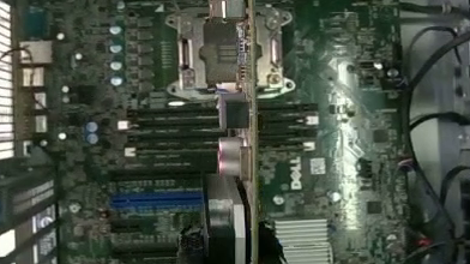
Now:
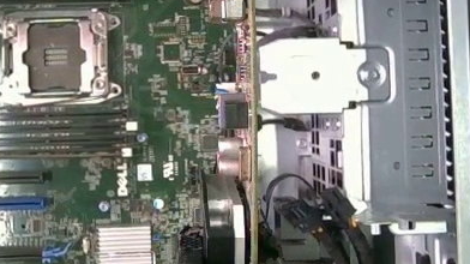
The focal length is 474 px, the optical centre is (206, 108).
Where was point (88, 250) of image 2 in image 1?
hidden
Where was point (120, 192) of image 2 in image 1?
[294, 186]
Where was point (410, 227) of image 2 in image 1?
out of view
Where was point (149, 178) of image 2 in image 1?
[322, 171]
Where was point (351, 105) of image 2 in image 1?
out of view
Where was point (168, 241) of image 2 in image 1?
[341, 234]
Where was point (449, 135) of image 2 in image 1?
out of view
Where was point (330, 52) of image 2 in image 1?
out of view
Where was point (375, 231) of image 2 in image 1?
out of view
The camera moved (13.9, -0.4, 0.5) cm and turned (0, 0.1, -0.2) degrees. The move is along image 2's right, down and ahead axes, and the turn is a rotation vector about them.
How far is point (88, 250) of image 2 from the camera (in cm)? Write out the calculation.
Same point in image 1: hidden, so can't triangulate
Depth by eye ≈ 37.6 cm
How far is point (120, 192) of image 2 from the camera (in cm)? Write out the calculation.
Same point in image 1: (294, 186)
Lens distortion: small
Corrected for the turn = (294, 186) rotated by (0, -0.1, 0.2) degrees = (293, 186)
Disparity in x = 293 − 120 = 173 px
Pixels from centre = 293 − 206 = 87 px
Depth = (focal length × move right − pixels from centre × move ahead) ÷ disparity = (474 × 13.9 − 87 × 0.5) ÷ 173 = (6588.6 − 43.5) ÷ 173 = 6545.1 ÷ 173 = 37.8 cm
